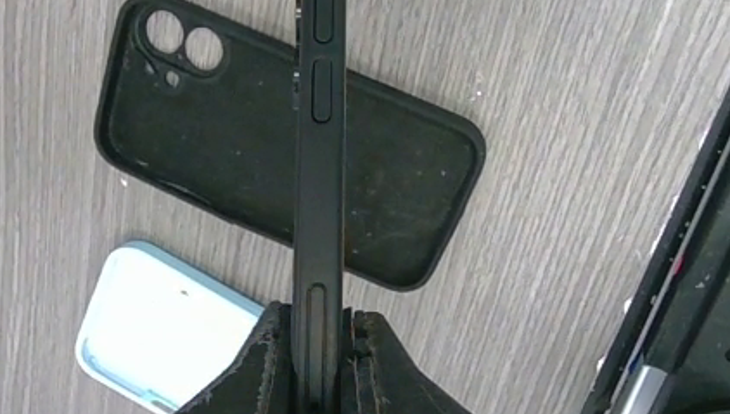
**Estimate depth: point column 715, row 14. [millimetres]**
254 millimetres

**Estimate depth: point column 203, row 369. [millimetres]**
347 millimetres

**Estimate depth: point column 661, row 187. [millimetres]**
278 millimetres

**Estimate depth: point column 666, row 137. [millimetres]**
271 millimetres

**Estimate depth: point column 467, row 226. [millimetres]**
299 millimetres

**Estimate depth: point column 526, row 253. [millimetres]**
298 millimetres

